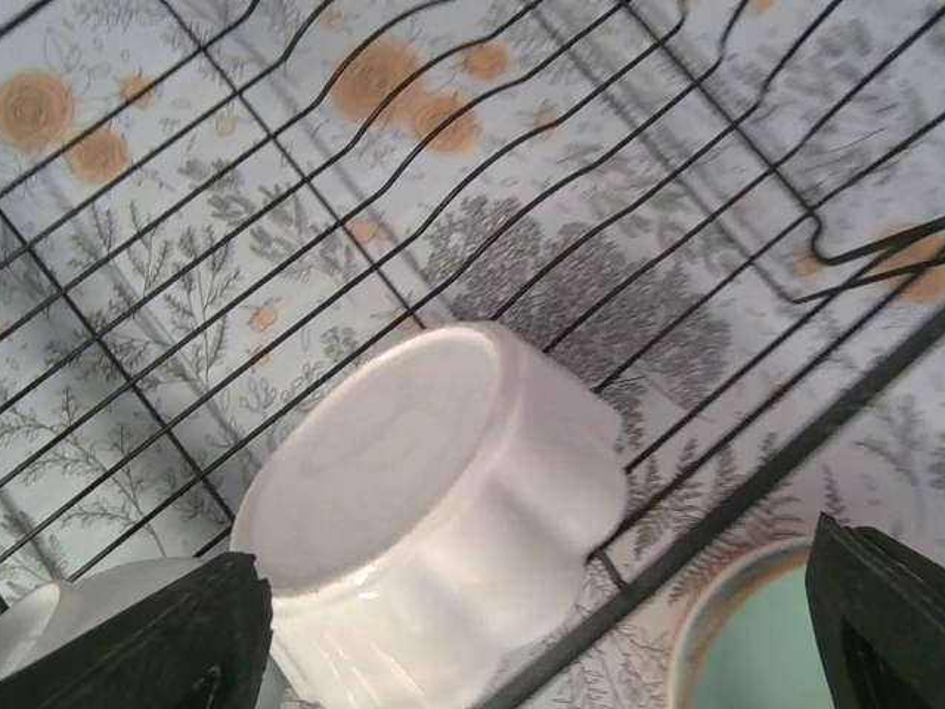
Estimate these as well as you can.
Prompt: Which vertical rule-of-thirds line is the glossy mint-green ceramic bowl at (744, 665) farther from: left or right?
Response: Left

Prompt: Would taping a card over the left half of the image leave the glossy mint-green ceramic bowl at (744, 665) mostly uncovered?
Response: Yes

